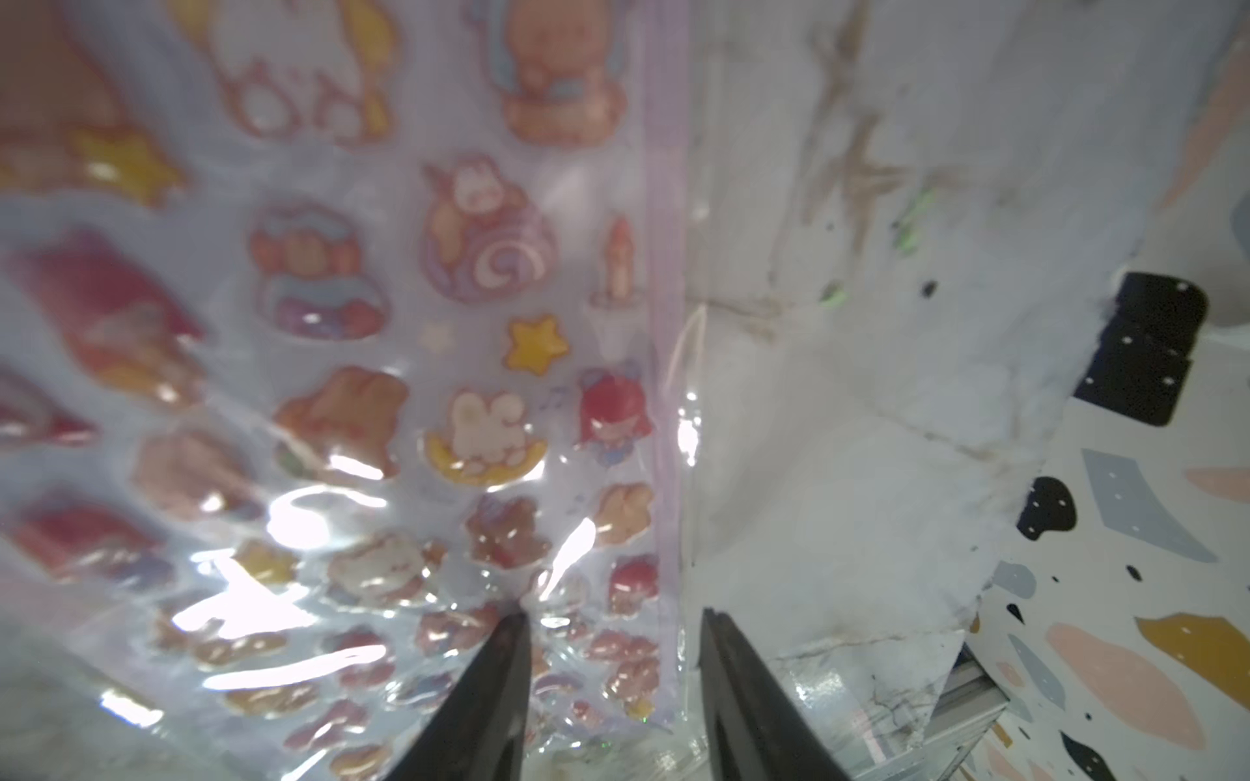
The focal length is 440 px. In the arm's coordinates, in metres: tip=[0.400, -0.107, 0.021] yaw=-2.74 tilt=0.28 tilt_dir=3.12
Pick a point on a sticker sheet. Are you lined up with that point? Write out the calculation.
Sticker sheet: at (340, 215)
Where the gripper would land: (612, 611)
Error right in the image ≈ -0.030 m
Error up in the image ≈ 0.083 m
Image right, in the arm's axes = (cos(yaw), sin(yaw)) = (cos(-2.74), sin(-2.74)) = (-0.920, -0.391)
Image up, in the arm's axes = (-sin(yaw), cos(yaw)) = (0.391, -0.920)
Move = error right · image right + error up · image up = -0.030 · (-0.920, -0.391) + 0.083 · (0.391, -0.920) = (0.060, -0.065) m
Goal = tip + move = (0.400, -0.107) + (0.060, -0.065) = (0.460, -0.172) m
Distance to move = √(0.060² + (-0.065)²) = 0.088 m
Lined up (within 0.02 m)? 0.088 ≥ 0.02, so no
